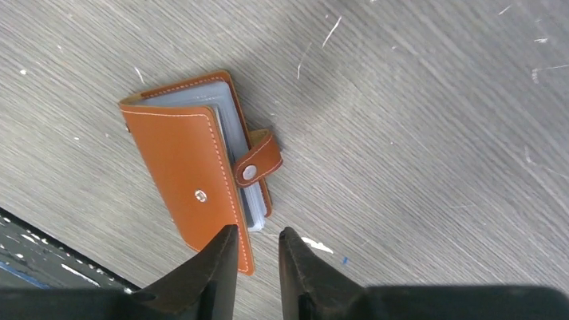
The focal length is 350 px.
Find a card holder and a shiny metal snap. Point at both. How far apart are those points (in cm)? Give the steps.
Card holder: pixel (176, 132), depth ≈ 17.4 cm
Shiny metal snap: pixel (249, 171), depth ≈ 19.1 cm
Gap in the image plane ≈ 4.0 cm
Depth gap = 19.1 - 17.4 = 1.7 cm
Straight-line distance = √(gap in the image plane² + depth gap²) = √(4.0² + 1.7²) = 4.3 cm
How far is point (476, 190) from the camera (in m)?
0.22
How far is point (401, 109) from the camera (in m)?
0.20
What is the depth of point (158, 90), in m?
0.21
